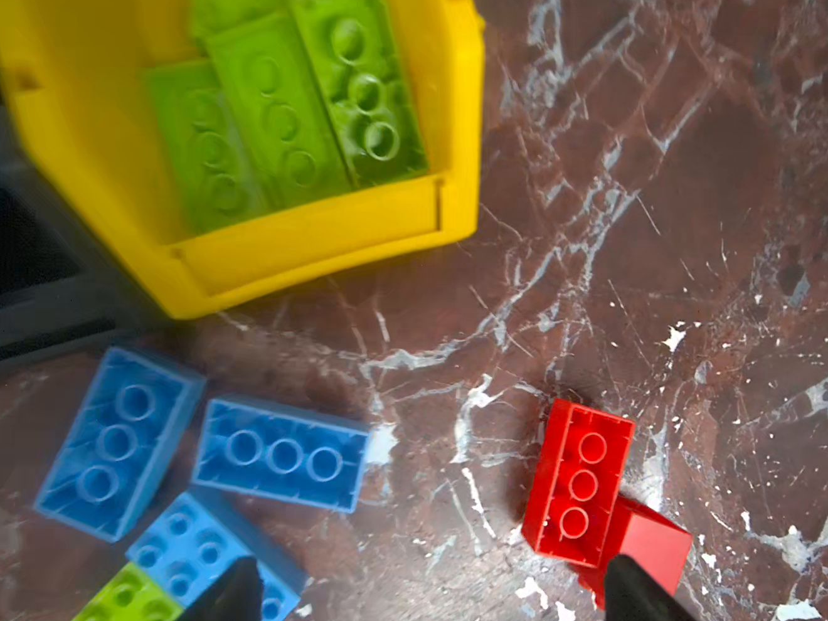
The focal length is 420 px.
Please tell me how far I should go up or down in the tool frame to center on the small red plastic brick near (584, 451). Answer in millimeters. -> 39 millimeters down
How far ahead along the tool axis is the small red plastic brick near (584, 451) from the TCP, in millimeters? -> 87 millimeters
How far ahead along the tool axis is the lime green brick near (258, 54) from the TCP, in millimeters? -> 121 millimeters
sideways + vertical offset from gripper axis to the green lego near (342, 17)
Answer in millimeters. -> 32 millimeters to the left, 116 millimeters up
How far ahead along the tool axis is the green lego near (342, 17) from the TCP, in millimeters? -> 120 millimeters
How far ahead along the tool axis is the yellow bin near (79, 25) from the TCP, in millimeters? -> 89 millimeters
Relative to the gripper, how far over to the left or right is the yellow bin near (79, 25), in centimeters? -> 10.5 centimeters to the left
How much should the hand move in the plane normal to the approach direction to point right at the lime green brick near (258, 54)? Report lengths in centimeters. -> 6.4 centimeters to the left, 10.6 centimeters up
